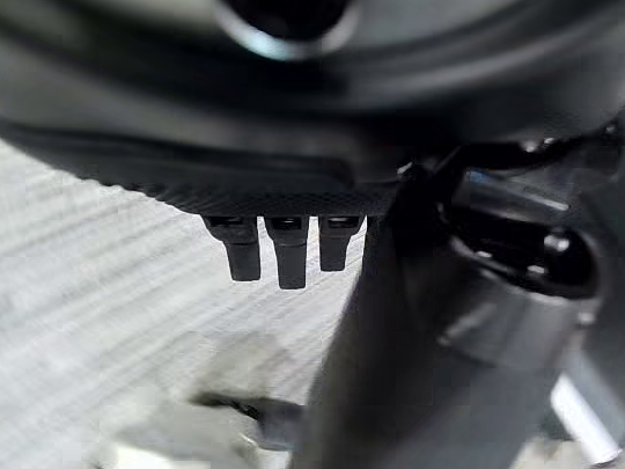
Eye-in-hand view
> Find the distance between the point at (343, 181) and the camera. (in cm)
7.0
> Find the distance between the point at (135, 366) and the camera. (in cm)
56.8
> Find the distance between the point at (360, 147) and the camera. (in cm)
6.3
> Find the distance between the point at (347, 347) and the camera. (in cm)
8.4
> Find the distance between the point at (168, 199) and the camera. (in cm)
8.3
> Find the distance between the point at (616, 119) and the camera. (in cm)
5.9
